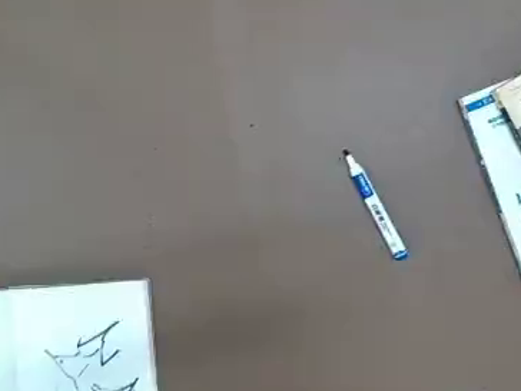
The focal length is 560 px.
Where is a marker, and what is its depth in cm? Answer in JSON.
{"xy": [374, 206], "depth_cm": 61.3}
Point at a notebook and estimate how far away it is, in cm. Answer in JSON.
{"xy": [13, 383], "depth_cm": 60.4}
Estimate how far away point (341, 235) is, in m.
0.624
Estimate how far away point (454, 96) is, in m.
0.619
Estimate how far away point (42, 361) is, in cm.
60.4
